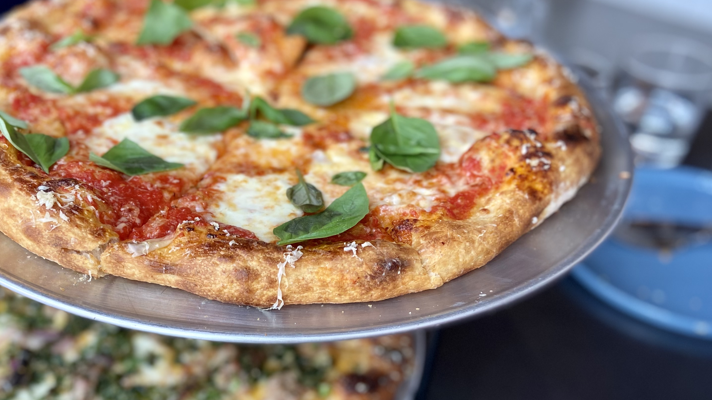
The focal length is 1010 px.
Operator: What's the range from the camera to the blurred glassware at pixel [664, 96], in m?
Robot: 0.711 m
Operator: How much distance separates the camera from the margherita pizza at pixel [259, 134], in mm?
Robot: 464 mm
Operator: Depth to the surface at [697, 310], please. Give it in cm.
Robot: 58.0 cm
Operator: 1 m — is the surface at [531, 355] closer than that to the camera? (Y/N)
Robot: Y
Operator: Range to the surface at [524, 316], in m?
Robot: 0.580 m
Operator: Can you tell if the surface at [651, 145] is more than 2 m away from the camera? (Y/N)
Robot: N
